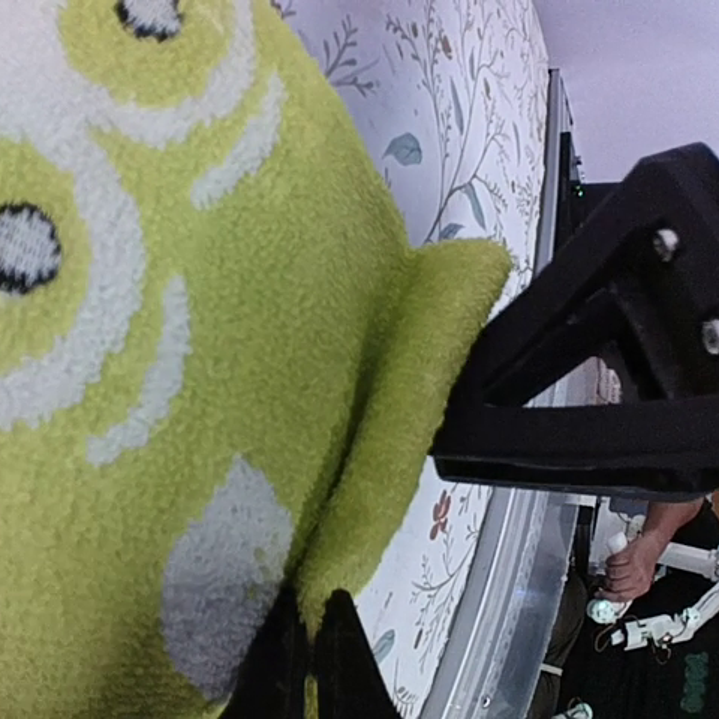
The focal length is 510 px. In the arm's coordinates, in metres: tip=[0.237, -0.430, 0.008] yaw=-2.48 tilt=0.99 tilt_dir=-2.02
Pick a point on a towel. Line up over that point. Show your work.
Towel: pixel (152, 348)
Going straight down, the gripper lands at: (300, 606)
Offset right in the image: about -0.034 m
Offset up in the image: about 0.054 m
Image right, in the arm's axes = (cos(yaw), sin(yaw)) = (cos(-2.48), sin(-2.48)) = (-0.789, -0.614)
Image up, in the arm's axes = (-sin(yaw), cos(yaw)) = (0.614, -0.789)
Move = offset right * image right + offset up * image up = -0.034 * (-0.789, -0.614) + 0.054 * (0.614, -0.789) = (0.060, -0.022) m
Target = tip + move = (0.237, -0.430) + (0.060, -0.022) = (0.297, -0.452) m
Length of the move = sqrt(0.060^2 + (-0.022)^2) = 0.064 m
Already lined up (within 0.02 m)? 0.064 >= 0.02, so no
